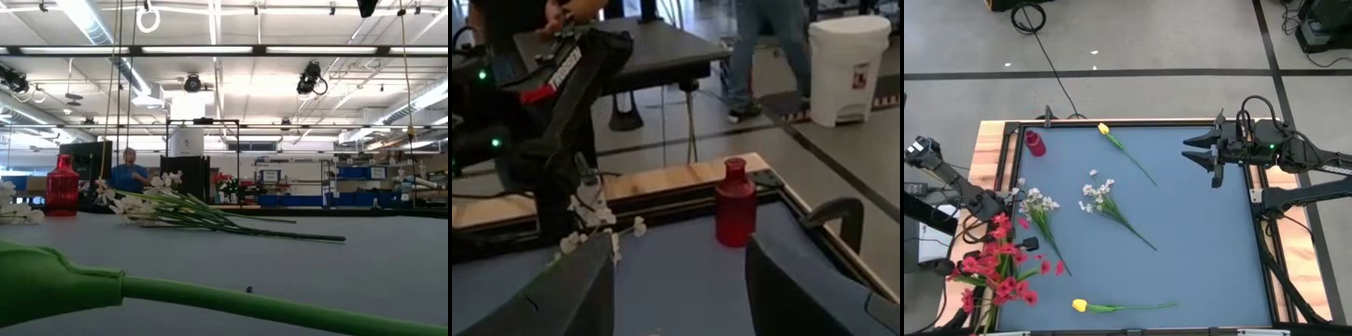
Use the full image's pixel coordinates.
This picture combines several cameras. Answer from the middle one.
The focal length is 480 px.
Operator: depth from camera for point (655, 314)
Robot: 0.60m
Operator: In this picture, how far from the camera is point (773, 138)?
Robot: 3.05m
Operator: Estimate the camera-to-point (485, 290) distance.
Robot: 0.65m
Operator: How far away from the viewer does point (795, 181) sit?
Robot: 2.56m
